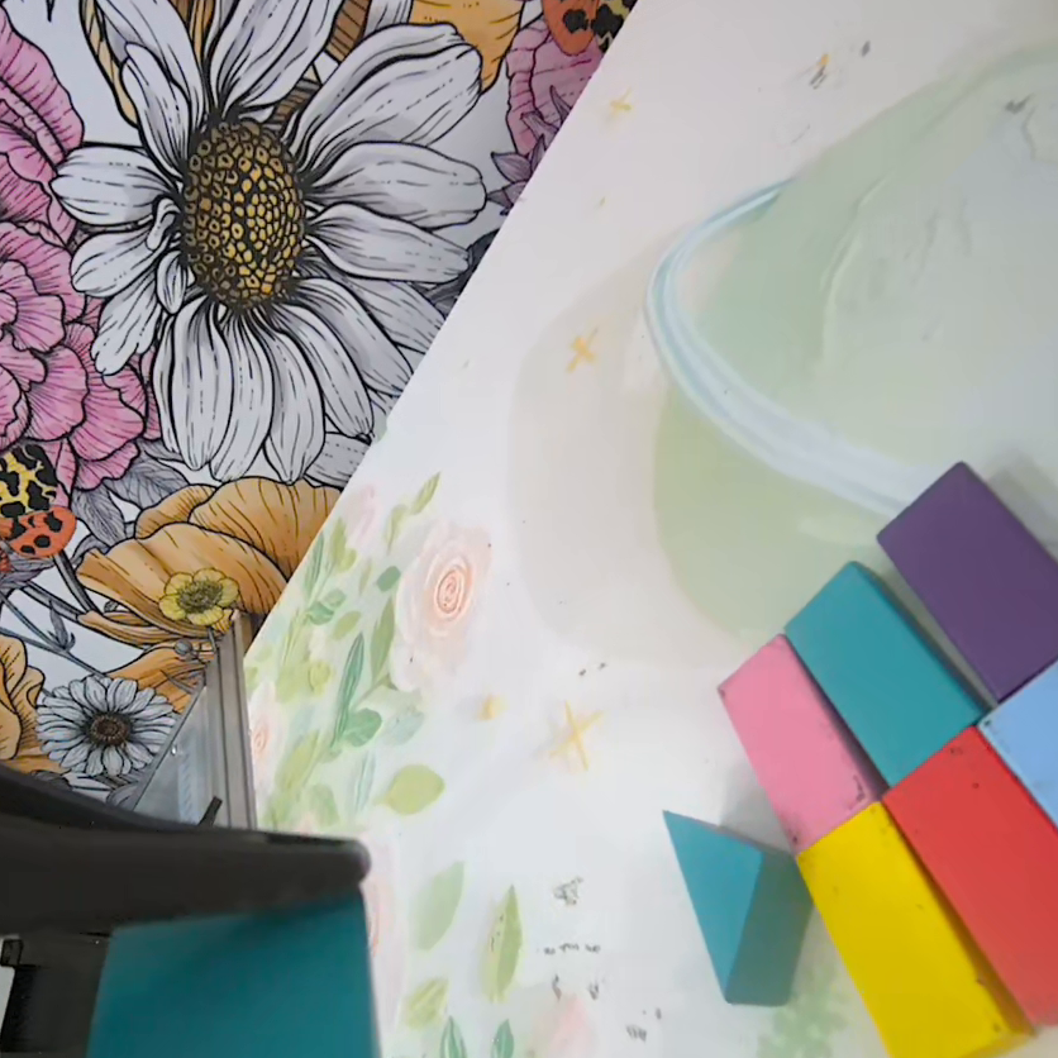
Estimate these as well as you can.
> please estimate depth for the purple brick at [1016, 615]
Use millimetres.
216
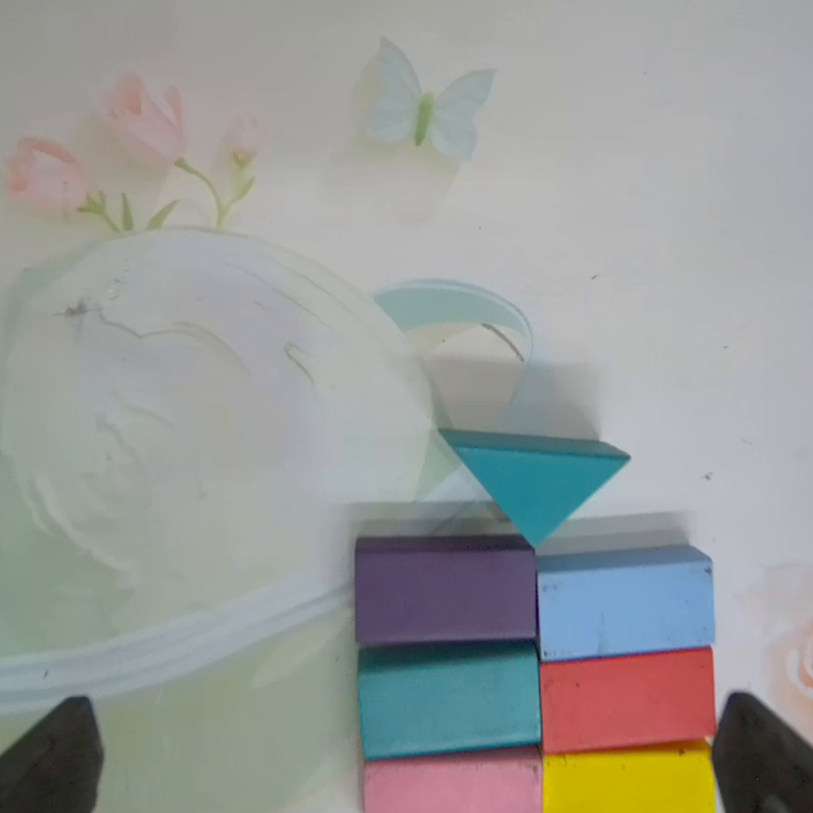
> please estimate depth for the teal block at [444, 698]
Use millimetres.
206
